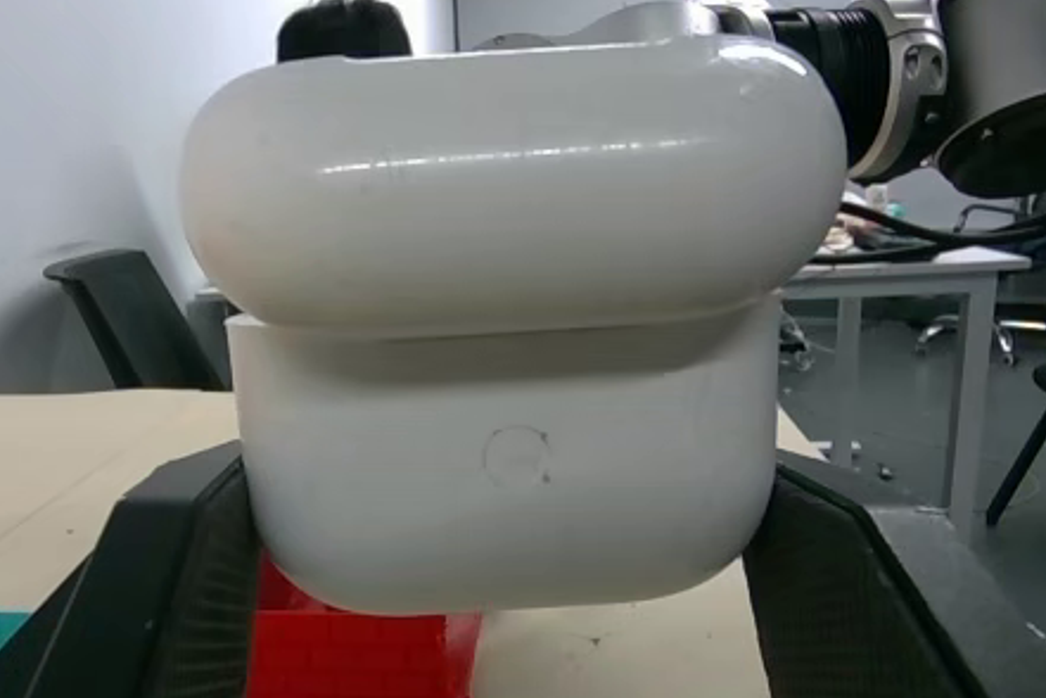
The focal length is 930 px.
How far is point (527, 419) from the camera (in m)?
0.081
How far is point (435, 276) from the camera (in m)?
0.071
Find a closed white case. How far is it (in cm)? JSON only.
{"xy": [508, 316], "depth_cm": 7.4}
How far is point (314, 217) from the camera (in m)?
0.070
